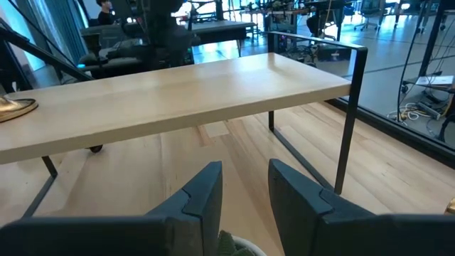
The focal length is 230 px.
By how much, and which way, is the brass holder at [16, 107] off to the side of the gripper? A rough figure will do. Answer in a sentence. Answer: Taken left-right from the claw, the brass holder at [16, 107] is located 9 inches left.
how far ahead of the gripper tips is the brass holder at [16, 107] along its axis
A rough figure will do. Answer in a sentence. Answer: Along the tool axis, the brass holder at [16, 107] sits beyond the tool tip by 5 inches.
